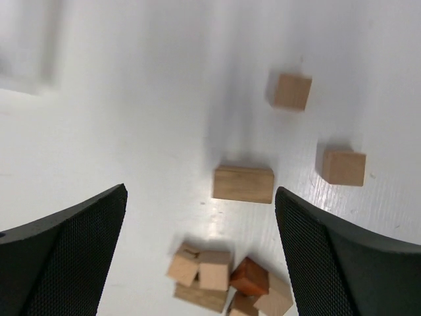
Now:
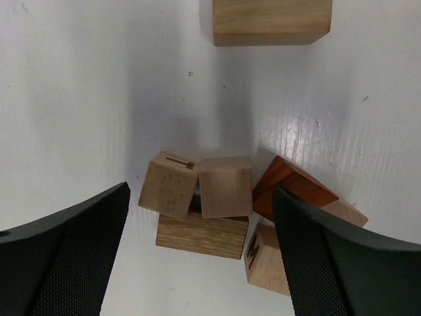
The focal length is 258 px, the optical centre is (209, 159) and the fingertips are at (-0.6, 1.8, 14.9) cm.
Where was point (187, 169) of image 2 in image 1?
[195, 258]
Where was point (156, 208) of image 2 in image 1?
[176, 278]
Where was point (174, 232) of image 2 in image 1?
[184, 290]
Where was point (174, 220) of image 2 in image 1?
[185, 284]
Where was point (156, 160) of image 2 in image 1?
[179, 252]
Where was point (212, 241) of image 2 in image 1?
[205, 300]
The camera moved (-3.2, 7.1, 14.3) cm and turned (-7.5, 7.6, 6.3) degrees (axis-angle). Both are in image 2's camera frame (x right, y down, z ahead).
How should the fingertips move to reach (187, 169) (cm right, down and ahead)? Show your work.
Match in image 1: (195, 258)
Lens distortion: small
Corrected for the turn = (195, 258) rotated by (7.5, -7.6, -6.3) degrees = (170, 225)
Shift in y = 225 − 169 = 56 px
Pixels from centre = 225 − 159 = 66 px
Depth = (focal length × move down − pixels from centre × move ahead) / shift = (258 × 7.1 − 66 × 14.3) / 56 = (1831.8 − 943.8) / 56 = 888 / 56 = 15.9 cm
Right of the camera = (x − centre x) × depth / focal length = (187 − 209) × 15.9 / 258 = -1.4 cm
Down from the camera = (y − centre y) × depth / focal length = (169 − 159) × 15.9 / 258 = 0.6 cm
Offset = (right, down, depth) − fingertips = (-1.4, 0.6, 15.9) − (-0.6, 1.8, 14.9) = (-0.8, -1.2, 1.0) cm
Between the fingers? maybe
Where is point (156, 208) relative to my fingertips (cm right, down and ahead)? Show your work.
Match in image 1: (176, 278)
Lens distortion: small
Corrected for the turn = (176, 278) rotated by (7.5, -7.6, -6.3) degrees = (154, 246)
Shift in y = 246 − 208 = 38 px
Pixels from centre = 246 − 159 = 87 px
Depth = (focal length × move down − pixels from centre × move ahead) / shift = (258 × 7.1 − 87 × 14.3) / 38 = (1831.8 − 1244.1) / 38 = 587.7 / 38 = 15.5 cm
Right of the camera = (x − centre x) × depth / focal length = (156 − 209) × 15.5 / 258 = -3.2 cm
Down from the camera = (y − centre y) × depth / focal length = (208 − 159) × 15.5 / 258 = 2.9 cm
Offset = (right, down, depth) − fingertips = (-3.2, 2.9, 15.5) − (-0.6, 1.8, 14.9) = (-2.6, 1.1, 0.6) cm
Between the fingers? maybe
